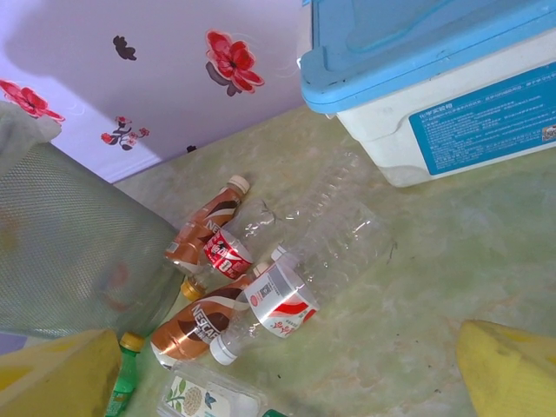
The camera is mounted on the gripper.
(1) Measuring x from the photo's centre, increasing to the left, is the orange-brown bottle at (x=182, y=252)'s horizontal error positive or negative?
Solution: positive
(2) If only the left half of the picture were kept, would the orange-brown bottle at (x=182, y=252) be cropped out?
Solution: no
